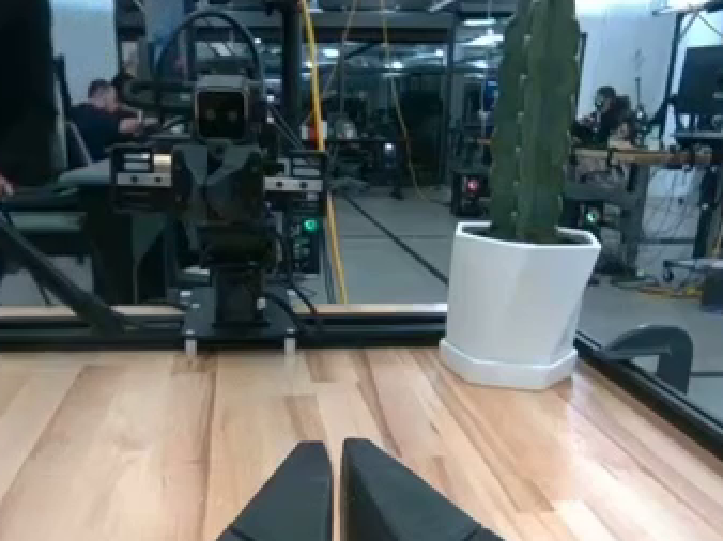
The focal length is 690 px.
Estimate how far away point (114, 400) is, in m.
0.634
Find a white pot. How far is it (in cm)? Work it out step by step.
Position in the image: (520, 281)
Endpoints: (510, 385), (527, 245)
Size in pixels = sqrt((527 - 510)^2 + (385 - 245)^2) = 141 px
Real size: about 13.4 cm
Distance from the camera = focal length * real size / size in pixels = 690 * 13.4 / 141 = 65.6 cm
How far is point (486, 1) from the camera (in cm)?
553.1
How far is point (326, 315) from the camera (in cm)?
82.5
